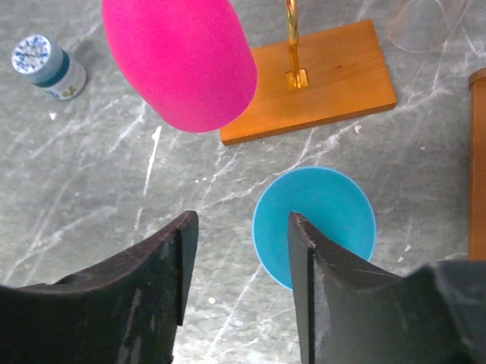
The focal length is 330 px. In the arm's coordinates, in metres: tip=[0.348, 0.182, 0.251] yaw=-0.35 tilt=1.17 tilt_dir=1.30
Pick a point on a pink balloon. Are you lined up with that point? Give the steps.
Pink balloon: at (176, 39)
Spot straight below the gripper: (268, 240)
Error right in the picture ≈ -0.028 m
Error up in the picture ≈ 0.087 m
Picture right, in the arm's axes = (cos(yaw), sin(yaw)) = (cos(-0.35), sin(-0.35)) = (0.939, -0.343)
Picture up, in the arm's axes = (-sin(yaw), cos(yaw)) = (0.343, 0.939)
Move = error right × picture right + error up × picture up = -0.028 × (0.939, -0.343) + 0.087 × (0.343, 0.939) = (0.004, 0.091) m
New position = tip + move = (0.348, 0.182) + (0.004, 0.091) = (0.352, 0.273) m
Length of the move = √(0.004² + 0.091²) = 0.091 m
Lined up (within 0.02 m)? 0.091 ≥ 0.02, so no
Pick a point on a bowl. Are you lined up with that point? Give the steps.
Bowl: at (312, 191)
Spot straight below the gripper: (268, 240)
Error right in the picture ≈ 0.032 m
Error up in the picture ≈ 0.033 m
Picture right, in the arm's axes = (cos(yaw), sin(yaw)) = (cos(-0.35), sin(-0.35)) = (0.939, -0.343)
Picture up, in the arm's axes = (-sin(yaw), cos(yaw)) = (0.343, 0.939)
Move = error right × picture right + error up × picture up = 0.032 × (0.939, -0.343) + 0.033 × (0.343, 0.939) = (0.041, 0.020) m
New position = tip + move = (0.348, 0.182) + (0.041, 0.020) = (0.389, 0.202) m
Length of the move = √(0.041² + 0.020²) = 0.046 m
Lined up (within 0.02 m)? 0.046 ≥ 0.02, so no
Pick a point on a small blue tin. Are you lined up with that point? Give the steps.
Small blue tin: at (46, 66)
Spot straight below the gripper: (268, 240)
Error right in the picture ≈ -0.305 m
Error up in the picture ≈ 0.242 m
Picture right, in the arm's axes = (cos(yaw), sin(yaw)) = (cos(-0.35), sin(-0.35)) = (0.939, -0.343)
Picture up, in the arm's axes = (-sin(yaw), cos(yaw)) = (0.343, 0.939)
Move = error right × picture right + error up × picture up = -0.305 × (0.939, -0.343) + 0.242 × (0.343, 0.939) = (-0.203, 0.332) m
New position = tip + move = (0.348, 0.182) + (-0.203, 0.332) = (0.145, 0.514) m
Length of the move = √((-0.203)² + 0.332²) = 0.389 m
Lined up (within 0.02 m)? 0.389 ≥ 0.02, so no
